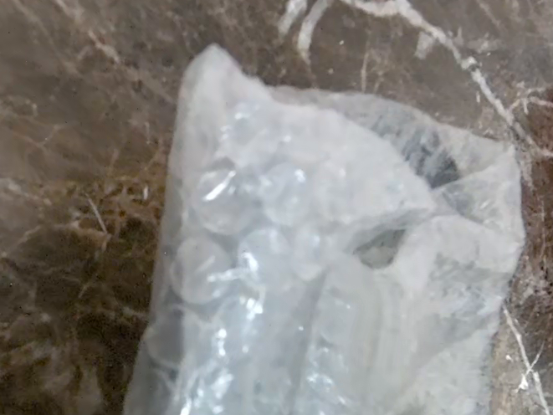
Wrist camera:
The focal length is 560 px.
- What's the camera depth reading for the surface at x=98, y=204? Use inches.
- 4.4 in.
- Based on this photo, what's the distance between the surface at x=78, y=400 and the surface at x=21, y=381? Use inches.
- 0.5 in.
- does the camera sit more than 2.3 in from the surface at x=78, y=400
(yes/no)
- Yes.
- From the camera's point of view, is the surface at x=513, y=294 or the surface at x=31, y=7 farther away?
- The surface at x=513, y=294.
